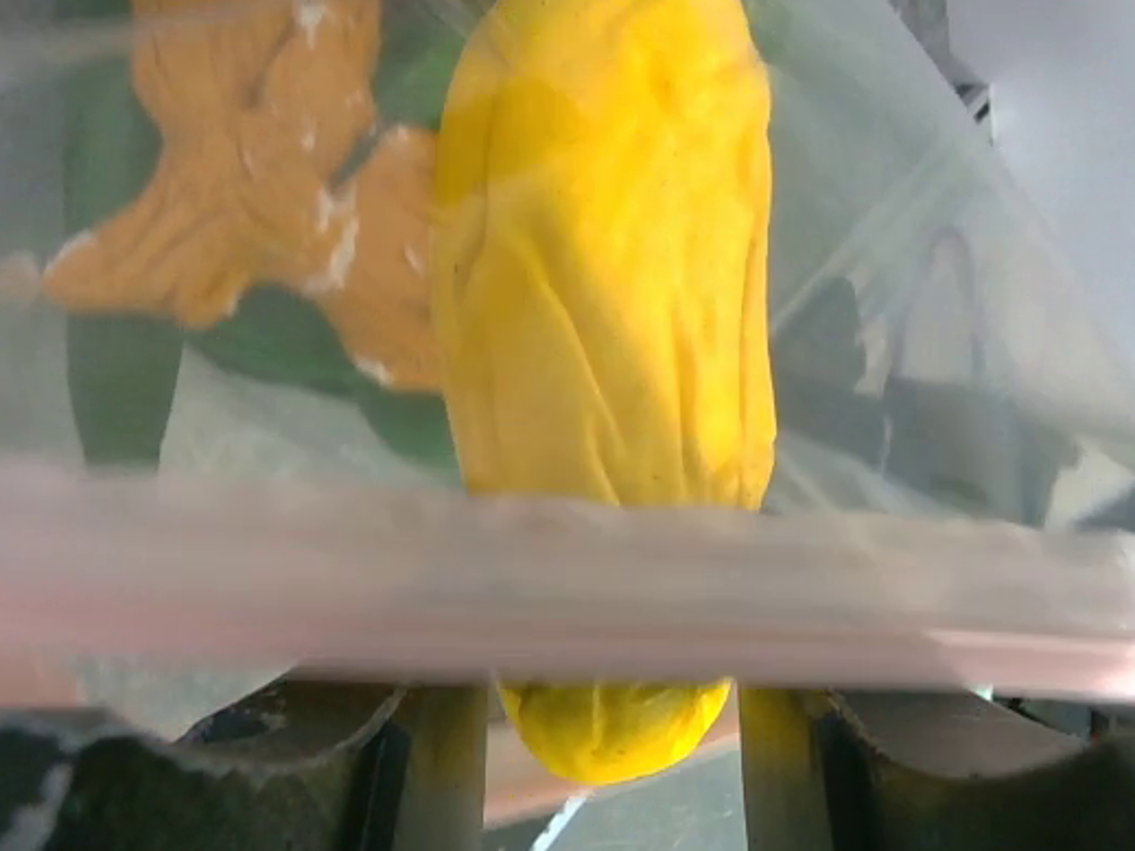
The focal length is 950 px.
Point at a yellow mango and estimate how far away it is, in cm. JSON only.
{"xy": [602, 180], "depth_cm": 10.7}
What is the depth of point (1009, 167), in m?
0.66
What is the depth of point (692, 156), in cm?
11.2
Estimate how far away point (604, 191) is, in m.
0.11
